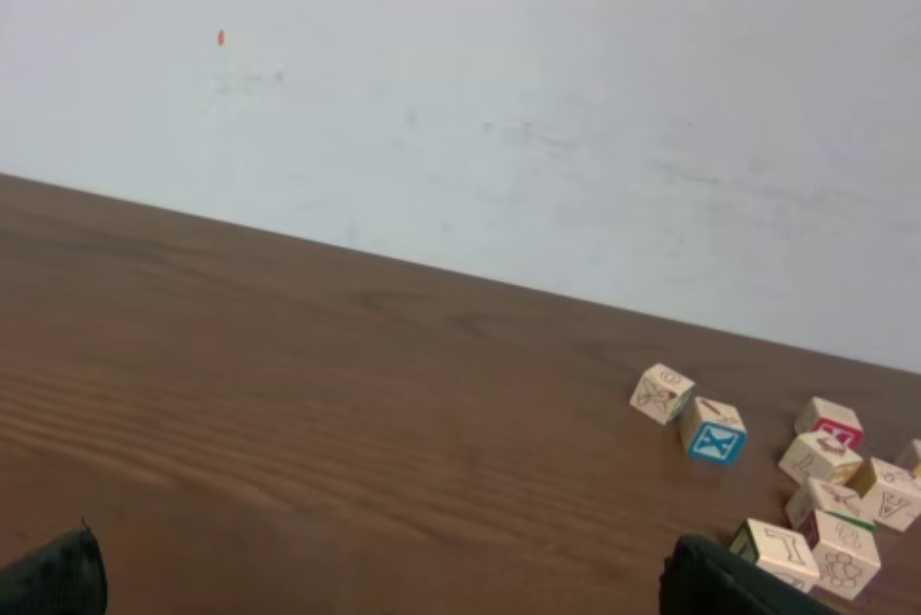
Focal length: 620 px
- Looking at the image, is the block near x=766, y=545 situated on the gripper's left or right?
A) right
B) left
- A
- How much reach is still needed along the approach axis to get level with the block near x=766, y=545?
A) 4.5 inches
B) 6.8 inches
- B
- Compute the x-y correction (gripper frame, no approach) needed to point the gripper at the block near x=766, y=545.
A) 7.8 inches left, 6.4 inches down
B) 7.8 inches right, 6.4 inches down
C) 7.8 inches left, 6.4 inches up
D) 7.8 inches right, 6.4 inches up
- B
